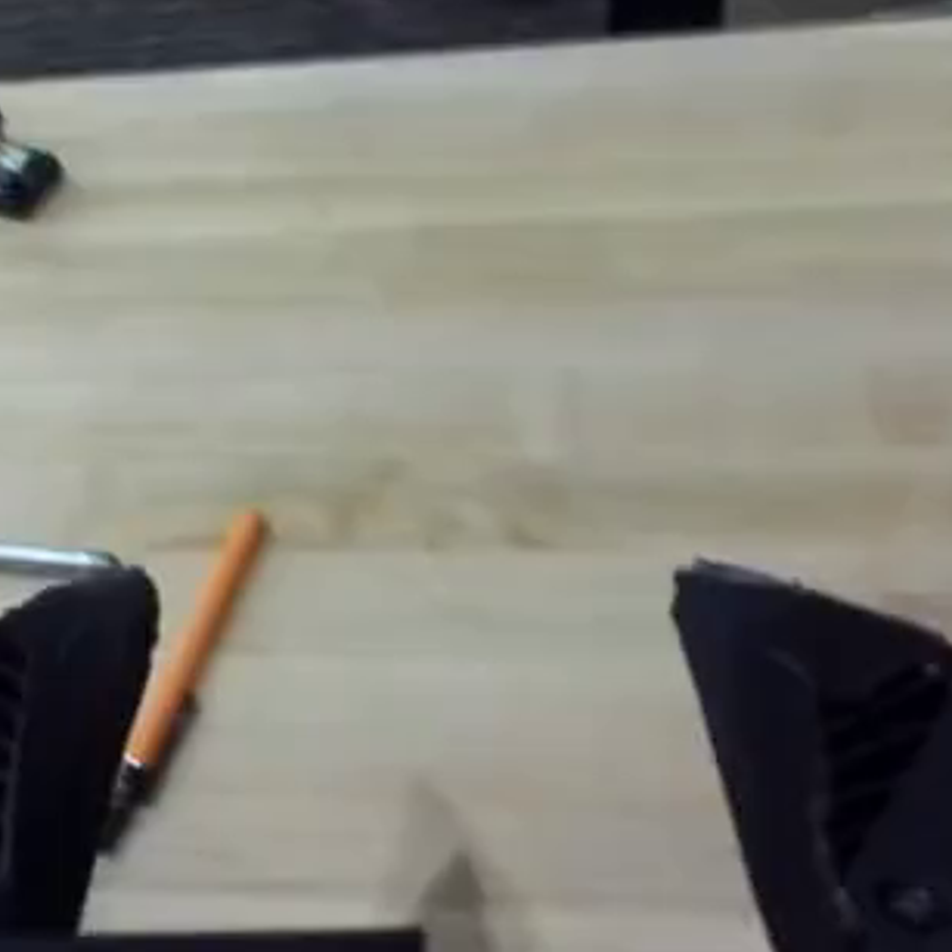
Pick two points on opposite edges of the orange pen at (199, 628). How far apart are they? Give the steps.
True size ≈ 13.0 cm
Endpoints: (112, 816), (253, 512)
Apparent size = √((253 - 112)² + (816 - 512)²) = 335 px
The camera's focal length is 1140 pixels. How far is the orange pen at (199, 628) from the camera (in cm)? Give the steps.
Depth = focal length · true size / apparent size = 1140 · 13.0 / 335 = 44.2 cm
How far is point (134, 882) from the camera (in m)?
0.402
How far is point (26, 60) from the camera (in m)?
2.261
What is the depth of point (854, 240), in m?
0.514
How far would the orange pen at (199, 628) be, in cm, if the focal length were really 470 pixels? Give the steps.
Depth = focal length · true size / apparent size = 470 · 13.0 / 335 = 18.2 cm
